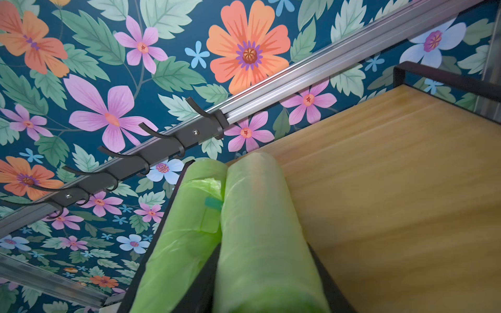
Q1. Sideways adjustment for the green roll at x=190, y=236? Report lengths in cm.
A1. left by 5

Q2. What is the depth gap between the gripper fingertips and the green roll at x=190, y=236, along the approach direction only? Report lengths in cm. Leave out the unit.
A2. 2

